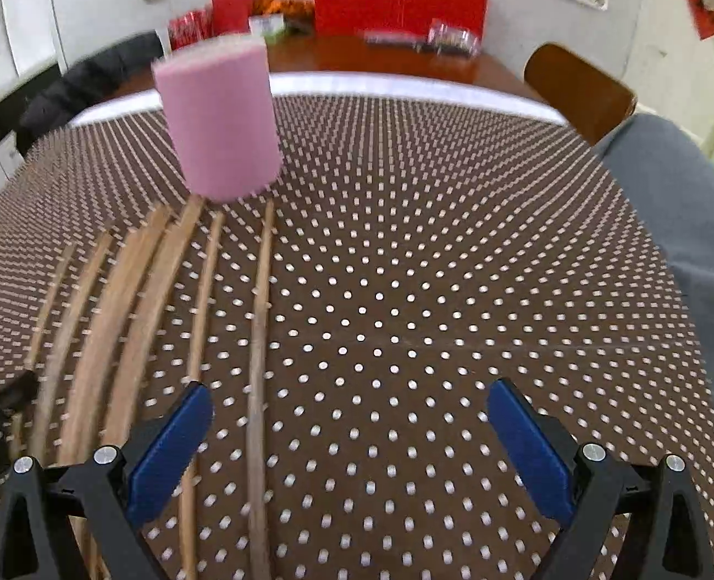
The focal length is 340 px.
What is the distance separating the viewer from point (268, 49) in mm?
543

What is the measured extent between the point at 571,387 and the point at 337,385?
137 mm

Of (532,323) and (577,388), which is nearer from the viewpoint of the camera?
(577,388)

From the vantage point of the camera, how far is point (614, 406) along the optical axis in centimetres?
15.5

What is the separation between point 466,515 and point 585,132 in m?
0.69

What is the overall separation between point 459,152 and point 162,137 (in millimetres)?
327

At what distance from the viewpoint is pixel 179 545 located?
11.1cm

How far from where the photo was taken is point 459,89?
1.347ft

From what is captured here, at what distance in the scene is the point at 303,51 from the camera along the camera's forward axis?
0.52 m

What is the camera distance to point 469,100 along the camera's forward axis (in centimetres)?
38.4

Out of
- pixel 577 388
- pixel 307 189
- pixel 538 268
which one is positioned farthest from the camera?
pixel 307 189

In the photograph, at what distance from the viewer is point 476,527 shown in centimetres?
12.4

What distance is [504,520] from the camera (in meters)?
0.12

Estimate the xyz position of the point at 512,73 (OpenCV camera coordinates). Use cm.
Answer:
(30.8, -42.3, 51.6)

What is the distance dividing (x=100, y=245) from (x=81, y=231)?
43 mm

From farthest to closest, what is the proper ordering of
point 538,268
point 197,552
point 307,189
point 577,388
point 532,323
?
1. point 307,189
2. point 538,268
3. point 532,323
4. point 577,388
5. point 197,552

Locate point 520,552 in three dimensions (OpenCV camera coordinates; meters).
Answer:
(0.081, 0.129, 0.114)

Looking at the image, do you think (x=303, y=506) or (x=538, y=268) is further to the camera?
(x=538, y=268)

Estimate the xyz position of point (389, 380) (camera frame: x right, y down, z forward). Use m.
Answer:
(0.017, 0.046, 0.169)

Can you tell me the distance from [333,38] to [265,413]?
2.501 feet

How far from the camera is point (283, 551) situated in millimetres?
116

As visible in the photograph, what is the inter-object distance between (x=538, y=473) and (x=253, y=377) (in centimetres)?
13.9

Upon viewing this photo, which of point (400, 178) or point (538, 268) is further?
point (400, 178)
